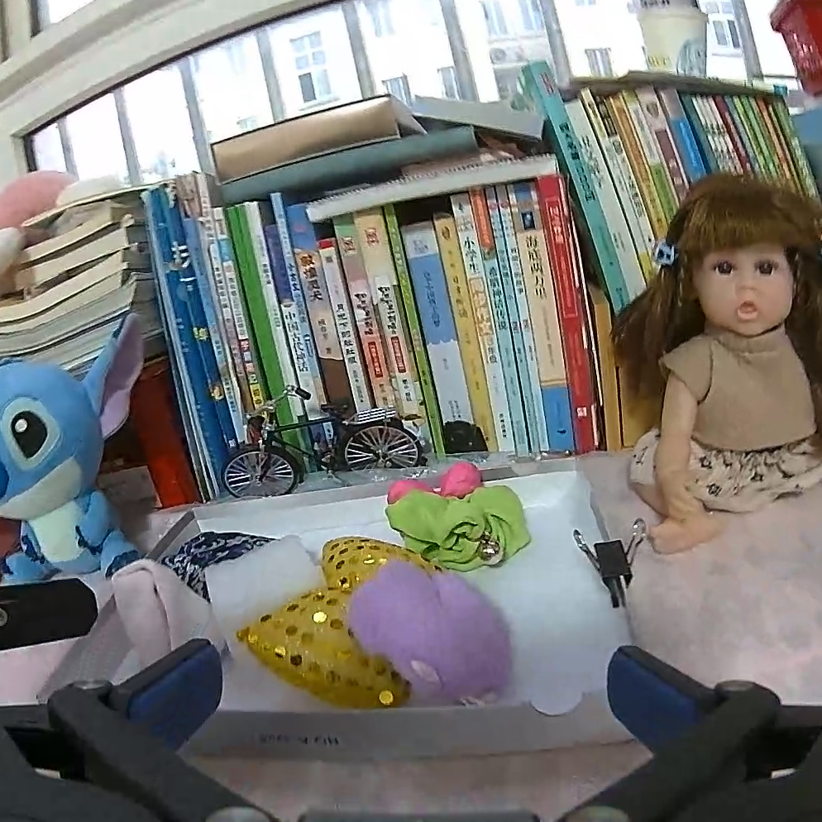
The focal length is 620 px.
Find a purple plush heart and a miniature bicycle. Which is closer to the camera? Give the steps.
Purple plush heart: at (437, 628), depth ≈ 26.0 cm
Miniature bicycle: at (322, 450), depth ≈ 53.4 cm
Compare the depths: 26.0 < 53.4
Closer to the camera: purple plush heart
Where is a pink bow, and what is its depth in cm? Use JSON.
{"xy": [460, 480], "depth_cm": 40.4}
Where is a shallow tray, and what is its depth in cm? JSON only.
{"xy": [394, 735], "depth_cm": 24.2}
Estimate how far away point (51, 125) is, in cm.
67.7
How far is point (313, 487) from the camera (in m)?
0.536
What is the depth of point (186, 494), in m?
0.550
